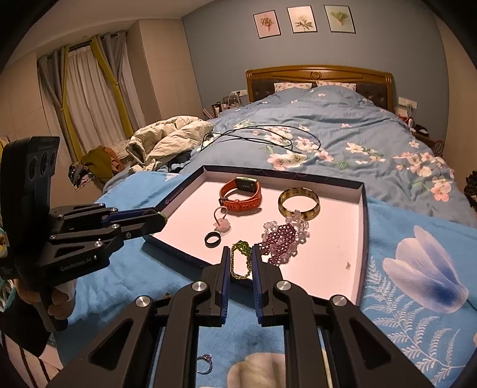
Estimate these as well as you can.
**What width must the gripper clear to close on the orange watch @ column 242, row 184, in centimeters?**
6.9 centimeters

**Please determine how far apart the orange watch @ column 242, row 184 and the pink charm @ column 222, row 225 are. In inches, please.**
3.5 inches

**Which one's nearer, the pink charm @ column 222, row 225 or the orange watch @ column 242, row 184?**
the pink charm

